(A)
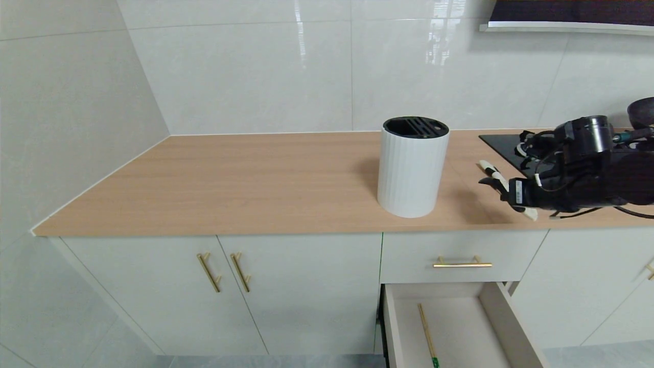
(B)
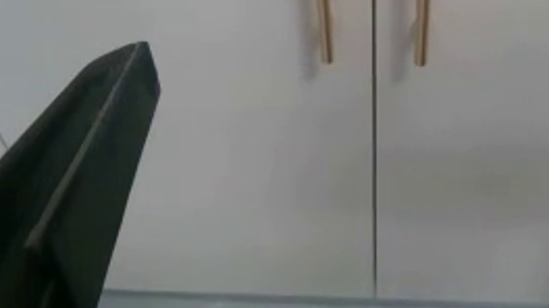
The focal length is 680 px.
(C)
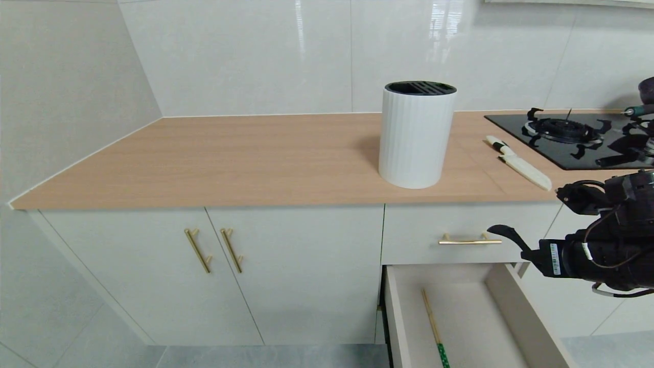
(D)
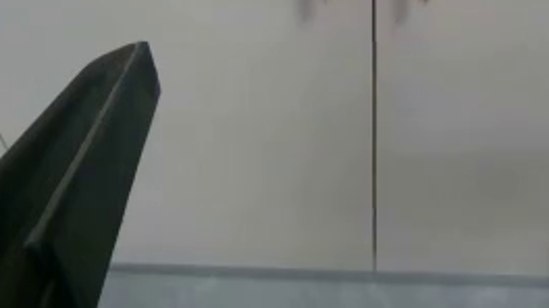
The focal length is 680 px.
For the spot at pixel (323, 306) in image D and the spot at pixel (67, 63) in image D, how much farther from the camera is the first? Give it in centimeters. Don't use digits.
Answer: Thirty-six centimetres
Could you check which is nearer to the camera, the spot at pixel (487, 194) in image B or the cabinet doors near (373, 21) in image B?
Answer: The cabinet doors near (373, 21) in image B
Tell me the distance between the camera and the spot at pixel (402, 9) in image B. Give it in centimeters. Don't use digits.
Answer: Fifty-eight centimetres
